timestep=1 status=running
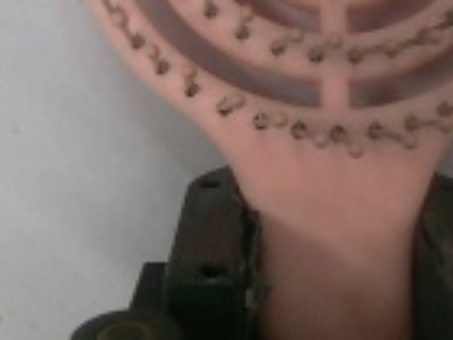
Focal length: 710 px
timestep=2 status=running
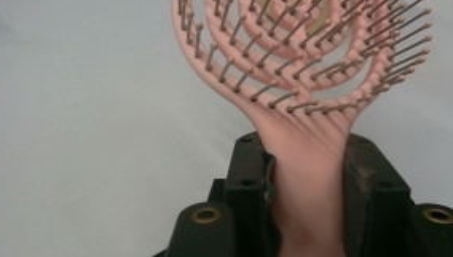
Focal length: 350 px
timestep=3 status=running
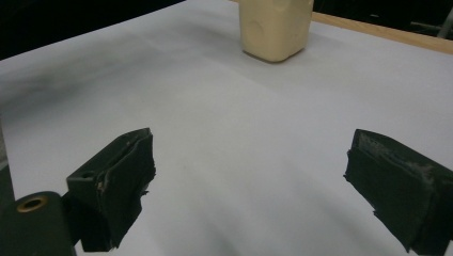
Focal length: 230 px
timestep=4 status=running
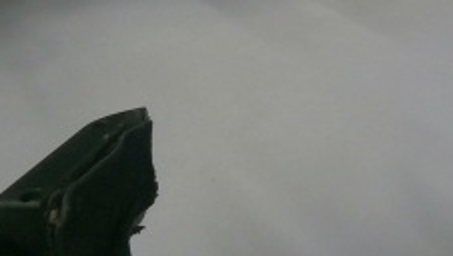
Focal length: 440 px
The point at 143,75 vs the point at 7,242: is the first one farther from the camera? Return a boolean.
true
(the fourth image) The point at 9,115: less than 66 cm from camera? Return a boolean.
true
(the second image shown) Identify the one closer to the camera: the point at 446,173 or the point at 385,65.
Of the point at 446,173 and the point at 385,65, the camera is closer to the point at 385,65.
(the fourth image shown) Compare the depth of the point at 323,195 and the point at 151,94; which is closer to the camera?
Of the point at 323,195 and the point at 151,94, nearest the camera position is the point at 323,195.
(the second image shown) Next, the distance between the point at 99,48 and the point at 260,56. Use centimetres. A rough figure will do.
As the crow flies, the point at 99,48 to the point at 260,56 is 24 cm.
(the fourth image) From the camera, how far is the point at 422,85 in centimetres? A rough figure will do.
The camera sees the point at 422,85 at a depth of 23 cm.
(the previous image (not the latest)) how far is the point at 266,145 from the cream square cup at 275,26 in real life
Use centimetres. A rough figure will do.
A straight line from the cream square cup at 275,26 to the point at 266,145 would be 16 cm long.
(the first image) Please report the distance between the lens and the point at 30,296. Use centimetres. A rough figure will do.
The camera is separated from the point at 30,296 by 11 cm.
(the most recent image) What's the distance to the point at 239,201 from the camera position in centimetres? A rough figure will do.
The distance from the camera to the point at 239,201 is 21 cm.
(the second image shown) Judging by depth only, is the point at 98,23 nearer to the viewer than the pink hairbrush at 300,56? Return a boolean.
false
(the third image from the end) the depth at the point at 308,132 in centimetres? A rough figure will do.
The camera's distance to the point at 308,132 comes out to 8 cm.
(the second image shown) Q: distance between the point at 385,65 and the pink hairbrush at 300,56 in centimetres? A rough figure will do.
As the crow flies, the point at 385,65 to the pink hairbrush at 300,56 is 2 cm.
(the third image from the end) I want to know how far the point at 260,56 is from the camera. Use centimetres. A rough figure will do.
Along the camera's viewing axis, the point at 260,56 is 8 cm out.
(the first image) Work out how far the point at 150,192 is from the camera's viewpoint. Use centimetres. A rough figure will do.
The z-distance from the camera to the point at 150,192 is 11 cm.
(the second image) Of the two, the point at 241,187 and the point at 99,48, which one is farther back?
In terms of distance to the camera, between the point at 241,187 and the point at 99,48 the larger belongs to the point at 99,48.
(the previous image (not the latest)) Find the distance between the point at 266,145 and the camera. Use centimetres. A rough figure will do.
The image puts the point at 266,145 at a depth of 23 cm.
